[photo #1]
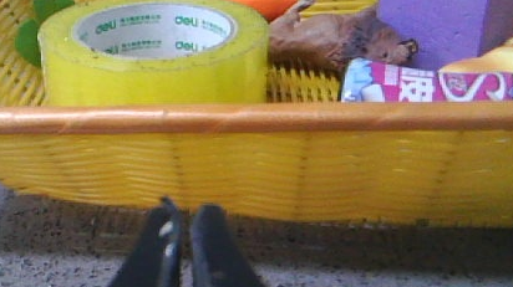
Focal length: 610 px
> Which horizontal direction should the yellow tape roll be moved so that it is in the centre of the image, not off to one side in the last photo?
right
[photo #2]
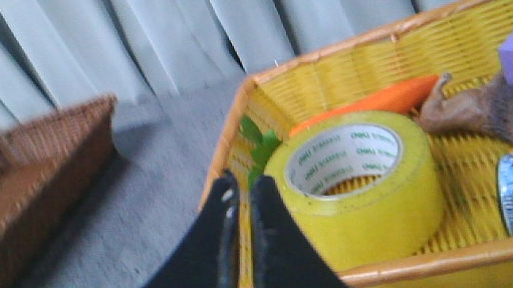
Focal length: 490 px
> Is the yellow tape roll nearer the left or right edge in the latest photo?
right
